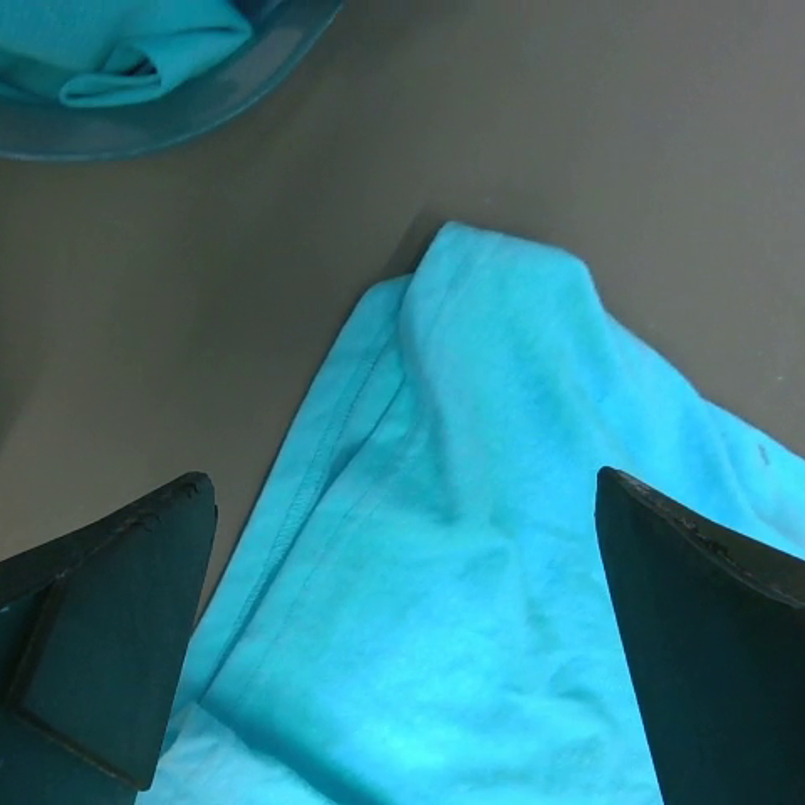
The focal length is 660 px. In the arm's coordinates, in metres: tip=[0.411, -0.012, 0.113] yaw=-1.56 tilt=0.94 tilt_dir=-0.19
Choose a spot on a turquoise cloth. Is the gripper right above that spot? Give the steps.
Turquoise cloth: at (406, 644)
Going straight down, the gripper lands at: (340, 466)
Error right in the picture ≈ 0.024 m
Error up in the picture ≈ -0.067 m
Picture right, in the arm's axes = (cos(yaw), sin(yaw)) = (cos(-1.56), sin(-1.56)) = (0.011, -1.000)
Picture up, in the arm's axes = (-sin(yaw), cos(yaw)) = (1.000, 0.011)
Move = error right × picture right + error up × picture up = 0.024 × (0.011, -1.000) + (-0.067) × (1.000, 0.011) = (-0.067, -0.025) m
Target = tip + move = (0.411, -0.012) + (-0.067, -0.025) = (0.344, -0.037) m
Distance to move = √((-0.067)² + (-0.025)²) = 0.072 m
Lined up (within 0.02 m)? 0.072 ≥ 0.02, so no
